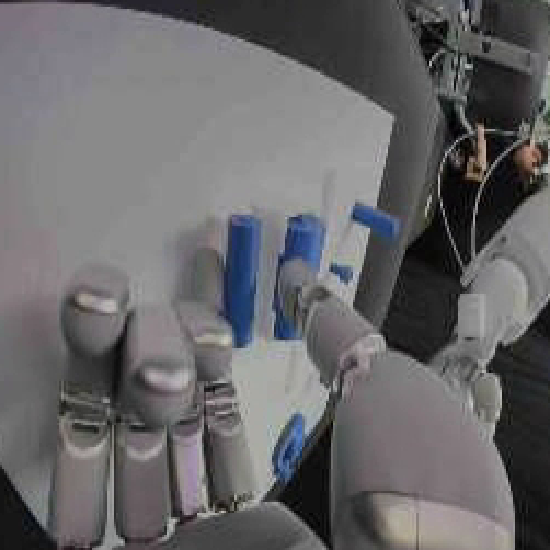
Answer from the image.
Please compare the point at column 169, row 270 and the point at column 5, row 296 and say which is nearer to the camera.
the point at column 5, row 296
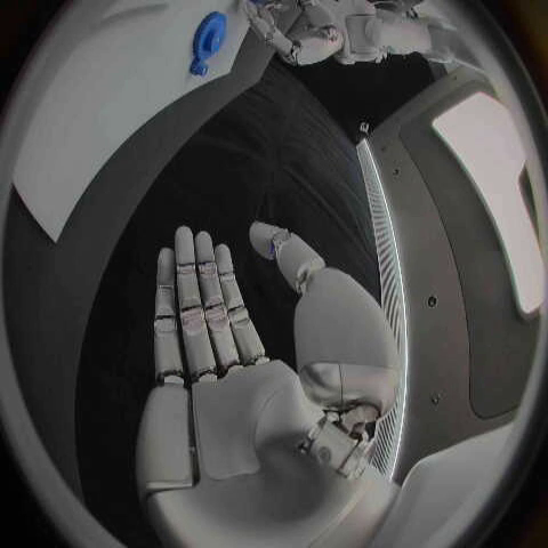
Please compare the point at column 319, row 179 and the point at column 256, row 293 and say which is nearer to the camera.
the point at column 256, row 293
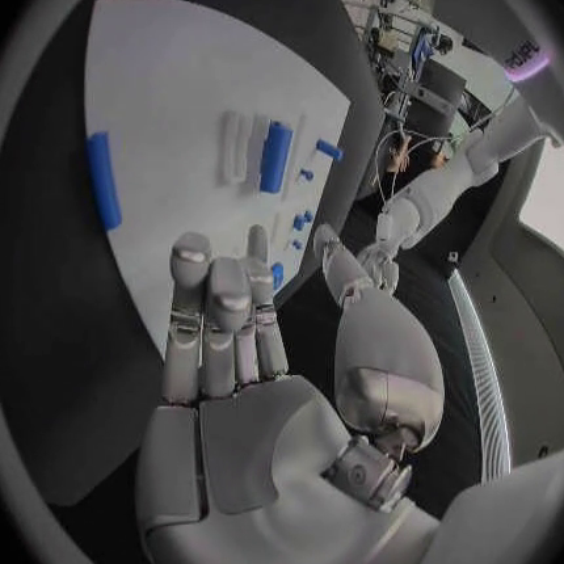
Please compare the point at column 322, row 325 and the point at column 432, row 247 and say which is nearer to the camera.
the point at column 322, row 325
